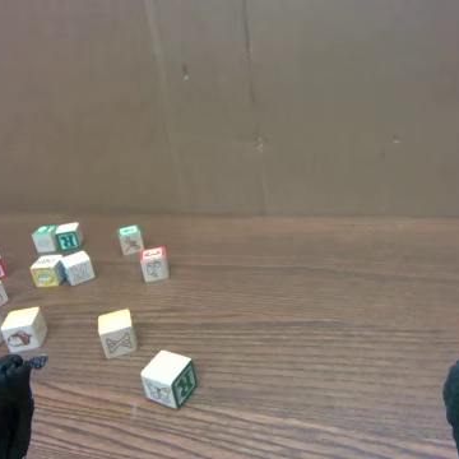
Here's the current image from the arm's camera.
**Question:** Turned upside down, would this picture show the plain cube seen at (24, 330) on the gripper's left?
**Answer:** no

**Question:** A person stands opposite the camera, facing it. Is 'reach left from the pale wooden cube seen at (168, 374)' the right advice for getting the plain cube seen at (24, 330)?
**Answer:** no

